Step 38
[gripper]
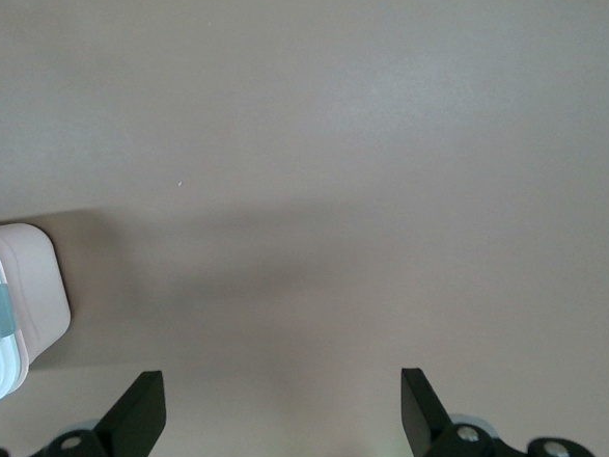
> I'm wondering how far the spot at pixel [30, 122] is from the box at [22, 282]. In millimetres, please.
around 240 millimetres
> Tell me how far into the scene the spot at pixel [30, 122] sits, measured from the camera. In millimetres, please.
around 601 millimetres
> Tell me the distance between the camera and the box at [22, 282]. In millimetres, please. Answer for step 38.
around 537 millimetres
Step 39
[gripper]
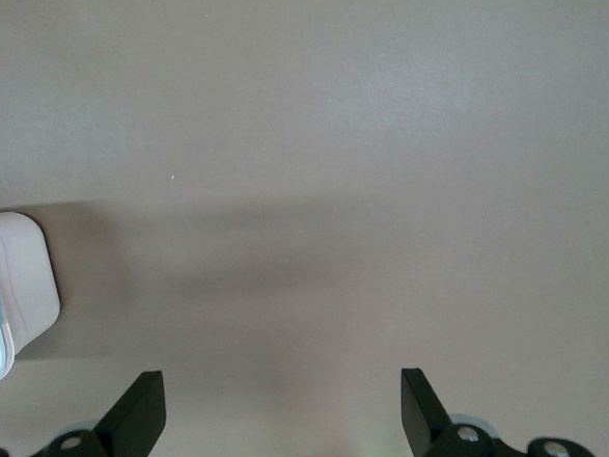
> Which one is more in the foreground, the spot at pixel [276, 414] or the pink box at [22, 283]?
the pink box at [22, 283]
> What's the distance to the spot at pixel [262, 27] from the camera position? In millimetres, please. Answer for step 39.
around 537 millimetres
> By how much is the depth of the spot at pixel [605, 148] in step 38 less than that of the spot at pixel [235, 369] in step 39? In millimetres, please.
124 millimetres
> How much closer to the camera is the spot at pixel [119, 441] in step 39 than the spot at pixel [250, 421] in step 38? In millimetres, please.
558 millimetres
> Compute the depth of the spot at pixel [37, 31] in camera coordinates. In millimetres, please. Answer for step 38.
around 571 millimetres
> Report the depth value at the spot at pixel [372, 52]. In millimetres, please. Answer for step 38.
around 535 millimetres
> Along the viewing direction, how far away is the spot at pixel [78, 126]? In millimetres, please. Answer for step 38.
around 595 millimetres
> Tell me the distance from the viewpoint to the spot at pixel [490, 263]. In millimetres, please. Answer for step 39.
around 573 millimetres
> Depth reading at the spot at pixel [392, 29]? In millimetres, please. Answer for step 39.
around 520 millimetres
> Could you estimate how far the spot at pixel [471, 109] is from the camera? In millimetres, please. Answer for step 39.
around 531 millimetres
